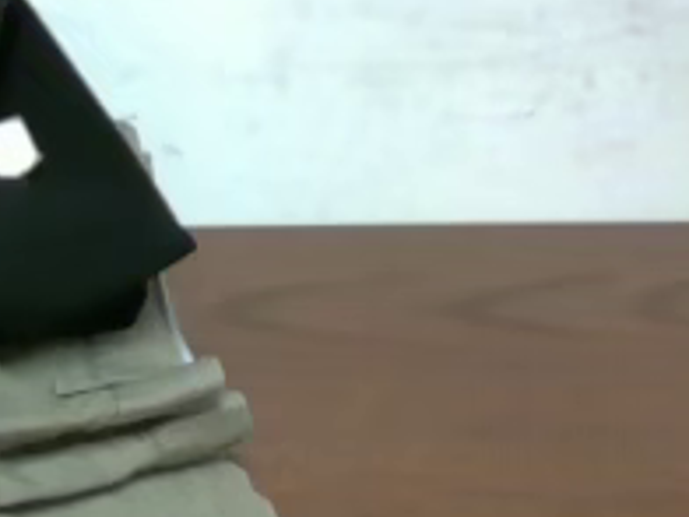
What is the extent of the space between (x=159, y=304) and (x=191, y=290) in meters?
0.114

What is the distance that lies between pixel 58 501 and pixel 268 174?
11.51 inches

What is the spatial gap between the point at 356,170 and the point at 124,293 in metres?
0.253

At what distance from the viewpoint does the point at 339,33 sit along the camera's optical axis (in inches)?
23.02

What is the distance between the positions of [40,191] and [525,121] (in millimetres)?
306

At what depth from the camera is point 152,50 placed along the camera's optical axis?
572 millimetres

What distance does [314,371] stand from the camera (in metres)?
0.485

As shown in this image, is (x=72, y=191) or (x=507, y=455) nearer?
(x=72, y=191)

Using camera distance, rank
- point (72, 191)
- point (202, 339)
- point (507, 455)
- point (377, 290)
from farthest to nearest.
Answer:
1. point (377, 290)
2. point (202, 339)
3. point (507, 455)
4. point (72, 191)

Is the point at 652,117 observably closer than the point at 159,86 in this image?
No

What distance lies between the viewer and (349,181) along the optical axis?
2.023 ft

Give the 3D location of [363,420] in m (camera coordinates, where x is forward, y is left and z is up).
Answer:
(0.453, -0.007, -0.065)

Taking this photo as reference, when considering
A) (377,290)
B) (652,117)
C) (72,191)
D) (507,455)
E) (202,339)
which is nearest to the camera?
(72,191)

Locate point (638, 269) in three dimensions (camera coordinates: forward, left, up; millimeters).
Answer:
(601, -147, -7)

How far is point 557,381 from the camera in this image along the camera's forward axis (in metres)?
0.494

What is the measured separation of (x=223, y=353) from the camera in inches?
19.47

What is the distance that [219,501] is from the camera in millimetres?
372

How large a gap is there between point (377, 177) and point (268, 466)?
0.772 ft

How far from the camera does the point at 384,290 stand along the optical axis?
0.560 meters

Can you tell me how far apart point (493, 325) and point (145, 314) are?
0.187 metres

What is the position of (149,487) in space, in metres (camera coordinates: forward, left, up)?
(0.363, 0.064, -0.074)

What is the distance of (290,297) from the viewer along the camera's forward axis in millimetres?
545

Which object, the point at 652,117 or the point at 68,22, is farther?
the point at 652,117
